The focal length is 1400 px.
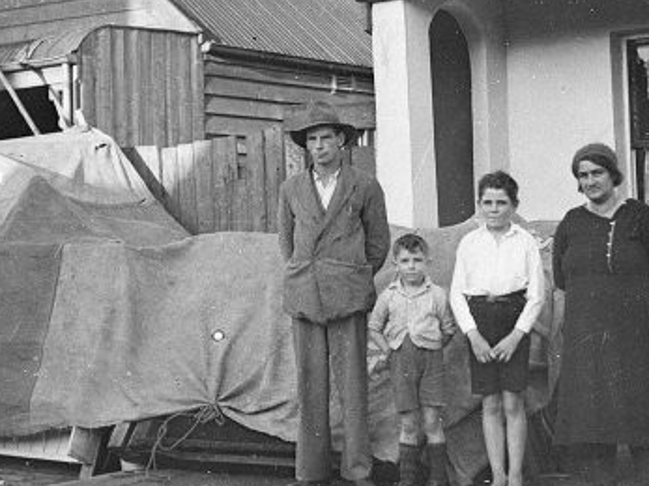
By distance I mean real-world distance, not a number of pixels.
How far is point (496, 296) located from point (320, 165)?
4.00 feet

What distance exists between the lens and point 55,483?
8.50 m

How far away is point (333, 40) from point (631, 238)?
1066 cm

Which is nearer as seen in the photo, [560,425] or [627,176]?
[560,425]

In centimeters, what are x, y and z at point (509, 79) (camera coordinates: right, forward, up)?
(167, 1267, 148)

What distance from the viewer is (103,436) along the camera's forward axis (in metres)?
8.83

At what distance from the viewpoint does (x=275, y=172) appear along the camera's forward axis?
1140 centimetres

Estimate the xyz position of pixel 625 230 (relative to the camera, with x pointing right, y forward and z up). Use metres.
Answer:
(1.49, 6.95, 0.06)

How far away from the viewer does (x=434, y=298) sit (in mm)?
7415

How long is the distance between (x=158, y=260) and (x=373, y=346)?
183 centimetres

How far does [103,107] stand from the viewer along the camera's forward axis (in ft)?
42.0

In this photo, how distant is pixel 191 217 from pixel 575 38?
3694 mm

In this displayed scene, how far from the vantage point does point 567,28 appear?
12.3 meters

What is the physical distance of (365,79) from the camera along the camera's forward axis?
17.4 m

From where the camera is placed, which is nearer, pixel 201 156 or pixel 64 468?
pixel 64 468

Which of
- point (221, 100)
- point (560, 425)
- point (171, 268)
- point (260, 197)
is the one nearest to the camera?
point (560, 425)

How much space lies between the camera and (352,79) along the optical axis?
1712 cm

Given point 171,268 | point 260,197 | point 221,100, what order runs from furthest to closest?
point 221,100
point 260,197
point 171,268

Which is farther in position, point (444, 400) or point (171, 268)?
point (171, 268)

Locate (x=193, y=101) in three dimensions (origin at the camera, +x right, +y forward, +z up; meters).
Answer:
(-1.34, 14.31, 1.44)

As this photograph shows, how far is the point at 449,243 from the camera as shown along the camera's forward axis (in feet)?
28.8

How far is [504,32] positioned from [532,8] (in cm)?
35

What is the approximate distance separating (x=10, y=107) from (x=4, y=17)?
45.3 inches
